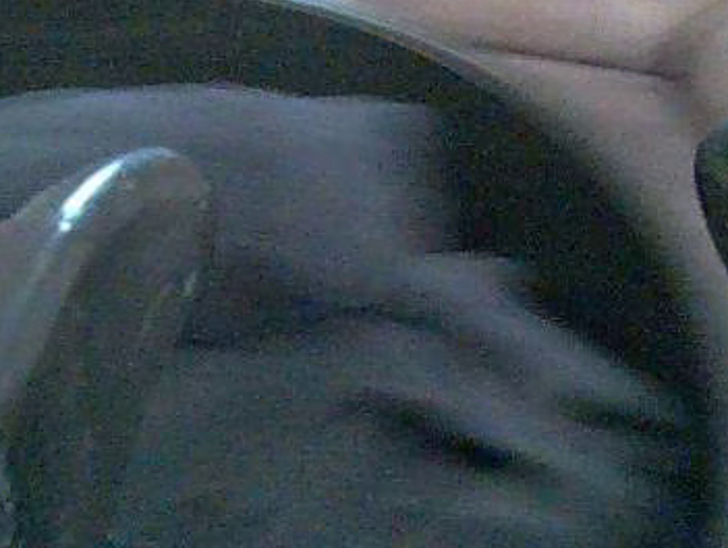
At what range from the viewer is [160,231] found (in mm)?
86

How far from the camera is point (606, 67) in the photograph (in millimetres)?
956

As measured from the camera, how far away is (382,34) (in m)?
0.307

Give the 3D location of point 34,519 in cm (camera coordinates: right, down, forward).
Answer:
(-2.5, 1.8, 6.4)

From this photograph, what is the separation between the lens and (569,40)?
934mm

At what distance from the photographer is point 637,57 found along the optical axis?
3.137 ft

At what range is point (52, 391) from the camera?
0.214 ft

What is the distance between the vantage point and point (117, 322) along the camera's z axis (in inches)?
3.02

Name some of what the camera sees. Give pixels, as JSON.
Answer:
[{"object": "dark clothing", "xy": [349, 389]}]

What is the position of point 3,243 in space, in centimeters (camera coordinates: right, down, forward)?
(-3.0, -0.3, 7.0)

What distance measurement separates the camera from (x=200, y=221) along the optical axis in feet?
0.332
